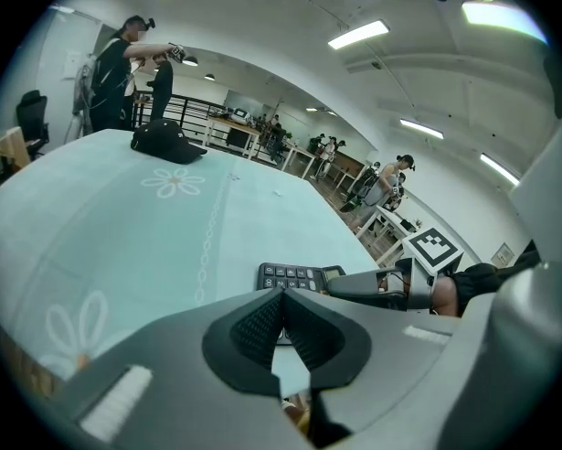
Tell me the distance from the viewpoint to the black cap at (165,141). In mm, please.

318

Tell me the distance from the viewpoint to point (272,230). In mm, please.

313

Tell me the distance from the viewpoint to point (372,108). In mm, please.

2959

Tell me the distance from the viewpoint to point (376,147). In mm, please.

3865

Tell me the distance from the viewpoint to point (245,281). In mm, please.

192

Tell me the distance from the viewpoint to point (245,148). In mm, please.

3182

